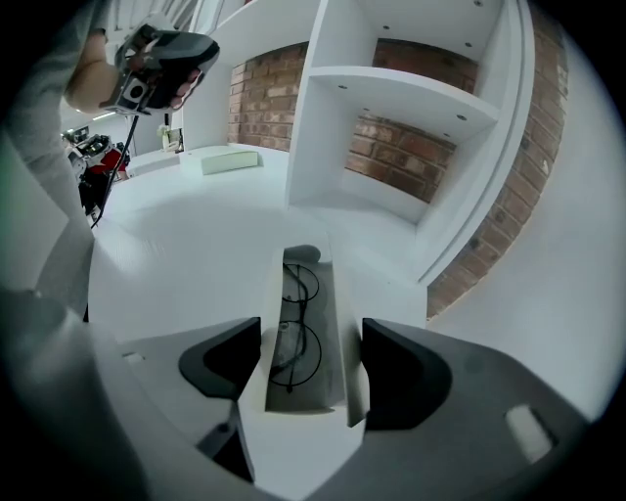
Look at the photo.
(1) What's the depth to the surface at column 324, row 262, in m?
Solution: Around 0.199 metres.
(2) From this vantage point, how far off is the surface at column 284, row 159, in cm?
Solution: Around 51.0 centimetres.
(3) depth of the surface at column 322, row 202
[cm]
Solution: Around 34.2 centimetres.
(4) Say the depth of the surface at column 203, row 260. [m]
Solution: Around 0.165 metres.
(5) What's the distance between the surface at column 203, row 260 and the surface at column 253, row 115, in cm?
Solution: Around 79.8 centimetres.
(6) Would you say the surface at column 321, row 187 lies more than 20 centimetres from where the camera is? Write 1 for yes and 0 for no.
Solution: 1
